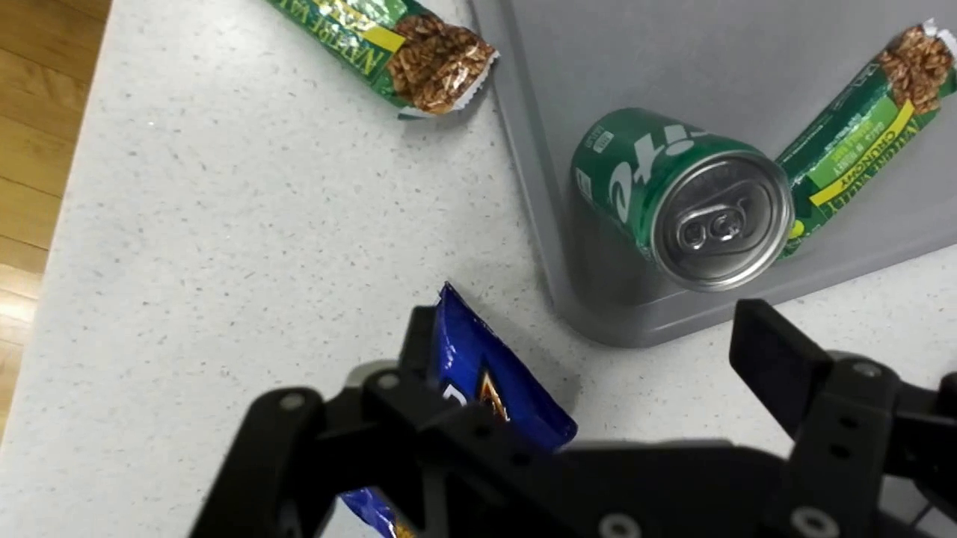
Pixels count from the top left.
> Would the green-wrapped granola bar located at (885, 107) get closer to the centre if the camera's view shifted left?
(a) no
(b) yes
a
> Which way, right or left, would the green-wrapped granola bar located at (885, 107) travel in the picture if someone kicked it straight at the green Sprite can located at (689, 189)?
(a) right
(b) left
b
> Because of the green Sprite can located at (689, 189), which side of the frame is the safe lane, right or left?
(a) right
(b) left
b
> A scan reads the image's pixels row by row starting from the top. Which does it reach first, the green-wrapped granola bar located at (885, 107) or the green Sprite can located at (689, 189)?
(a) the green-wrapped granola bar
(b) the green Sprite can
a
